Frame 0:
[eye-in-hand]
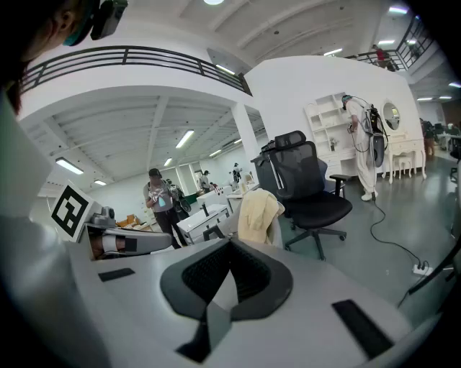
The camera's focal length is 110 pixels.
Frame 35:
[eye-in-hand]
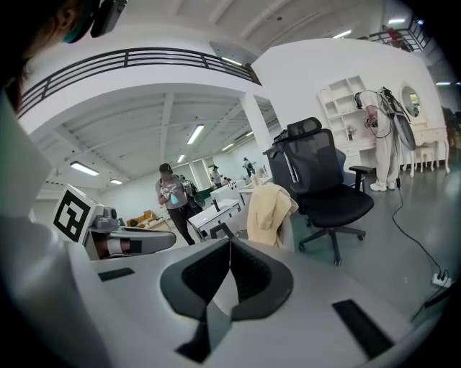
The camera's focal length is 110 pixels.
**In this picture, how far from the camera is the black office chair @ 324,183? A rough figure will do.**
It's roughly 3 ft from the lens.

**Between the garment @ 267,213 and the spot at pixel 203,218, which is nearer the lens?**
Should be the garment @ 267,213.

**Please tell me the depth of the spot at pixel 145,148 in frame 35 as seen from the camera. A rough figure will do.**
I'd say 9 ft.

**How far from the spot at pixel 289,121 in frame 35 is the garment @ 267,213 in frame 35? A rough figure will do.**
Roughly 9 ft.

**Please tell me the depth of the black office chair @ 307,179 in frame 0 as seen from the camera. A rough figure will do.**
I'd estimate 3 ft.

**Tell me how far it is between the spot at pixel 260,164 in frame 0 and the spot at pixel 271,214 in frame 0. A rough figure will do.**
It comes to 4 ft.

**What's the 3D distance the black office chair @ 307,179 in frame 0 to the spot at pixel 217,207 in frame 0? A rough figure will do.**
Straight line: 4 ft.

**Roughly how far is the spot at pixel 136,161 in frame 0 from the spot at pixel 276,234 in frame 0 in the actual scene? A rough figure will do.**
Just about 16 ft.

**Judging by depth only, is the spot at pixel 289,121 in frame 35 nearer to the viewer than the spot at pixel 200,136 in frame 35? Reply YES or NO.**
YES

